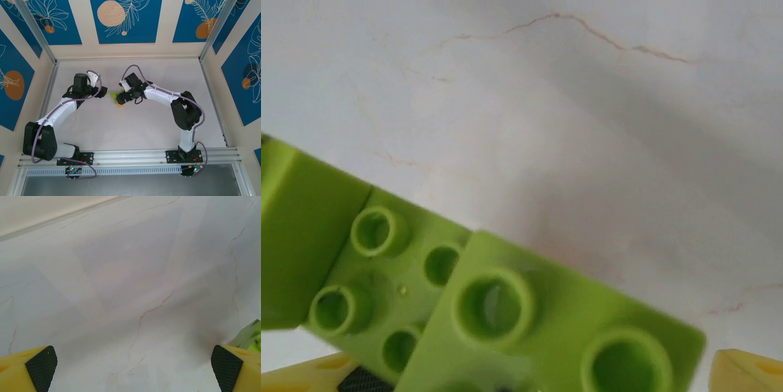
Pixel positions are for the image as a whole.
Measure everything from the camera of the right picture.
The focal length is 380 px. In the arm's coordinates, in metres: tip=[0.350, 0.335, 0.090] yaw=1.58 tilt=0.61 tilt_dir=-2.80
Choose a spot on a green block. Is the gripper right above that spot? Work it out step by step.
Green block: at (559, 354)
Where the gripper would land: (553, 363)
Error right in the image ~ 0.009 m
Error up in the image ~ 0.011 m
Image right, in the arm's axes = (cos(yaw), sin(yaw)) = (cos(1.58), sin(1.58)) = (-0.009, 1.000)
Image up, in the arm's axes = (-sin(yaw), cos(yaw)) = (-1.000, -0.009)
Move = error right * image right + error up * image up = 0.009 * (-0.009, 1.000) + 0.011 * (-1.000, -0.009) = (-0.011, 0.009) m
Goal = tip + move = (0.350, 0.335) + (-0.011, 0.009) = (0.339, 0.344) m
Length of the move = sqrt((-0.011)**2 + 0.009**2) = 0.014 m
Lined up (within 0.02 m)? 0.014 < 0.02, so yes
